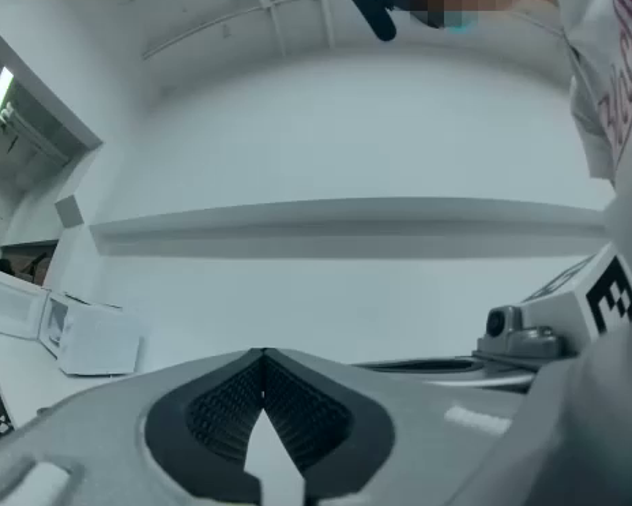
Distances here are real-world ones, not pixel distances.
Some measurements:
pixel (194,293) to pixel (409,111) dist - 131.3 centimetres
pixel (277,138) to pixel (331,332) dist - 84.7 centimetres
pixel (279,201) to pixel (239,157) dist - 35.3 centimetres
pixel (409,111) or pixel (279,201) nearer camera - pixel (279,201)
